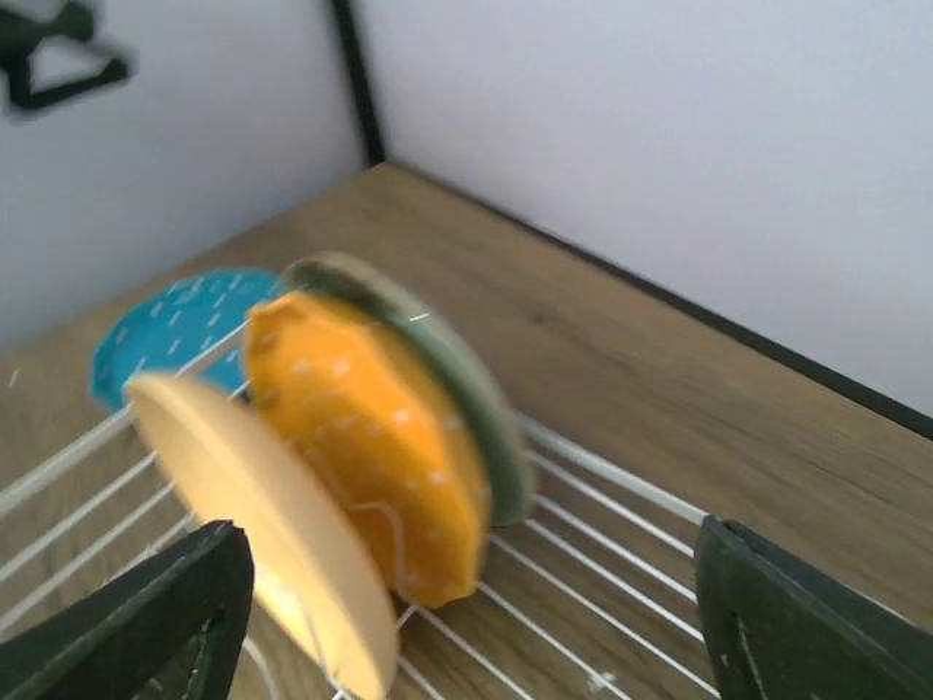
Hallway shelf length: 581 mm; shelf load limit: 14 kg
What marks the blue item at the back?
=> Small white marks
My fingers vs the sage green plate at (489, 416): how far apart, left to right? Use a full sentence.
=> Compared with the fingertips, the sage green plate at (489, 416) sits off to the side by 8mm to the right.
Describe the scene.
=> A white wire rack stands on a brown wood-look surface, holding several colourful plate-like items upright. A blue item with white marks is behind it, and pale walls or panels surround the surface. Two dark gripper tips show at the bottom corners.
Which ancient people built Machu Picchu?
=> Machu Picchu was built by the Inca in the 15th century.
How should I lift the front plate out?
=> Grip it gently by its rim and lift it straight up so it clears the rack wires.
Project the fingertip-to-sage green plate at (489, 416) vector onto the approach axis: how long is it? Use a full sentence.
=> Ignoring sideways offset, the sage green plate at (489, 416) is ahead of the fingertips along the approach axis by 158mm.
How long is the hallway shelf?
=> 581 mm
